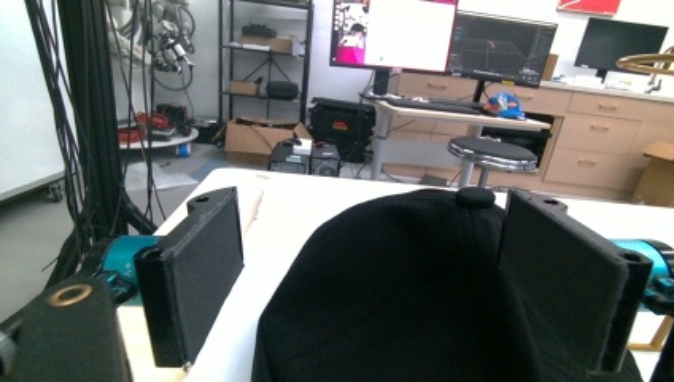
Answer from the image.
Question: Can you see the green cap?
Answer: no

Question: Which one is deeper in the image, point 627,27 or point 283,233?
Answer: point 627,27

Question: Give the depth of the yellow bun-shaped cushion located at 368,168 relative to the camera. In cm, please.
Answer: not in view

Question: Now find how far point 406,358 is from point 274,101. In cm, please.
Answer: 324.5 cm

Question: What depth would a depth sensor at the camera report for the black cap located at 414,293? In cm, please.
Answer: 14.7 cm

